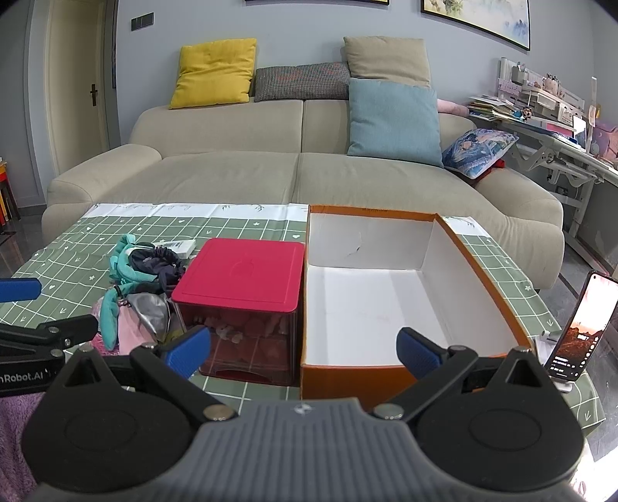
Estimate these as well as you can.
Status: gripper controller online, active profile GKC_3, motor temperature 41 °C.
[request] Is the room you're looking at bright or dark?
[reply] The room is bright and evenly lit.
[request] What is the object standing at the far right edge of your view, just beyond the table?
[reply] It's a smartphone with its screen lit up.
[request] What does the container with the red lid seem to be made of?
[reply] It seems to be made of see-through plastic.
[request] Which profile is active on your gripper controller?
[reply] The active profile is GKC_3.
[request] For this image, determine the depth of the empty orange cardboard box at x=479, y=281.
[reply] Roughly 293 millimetres.
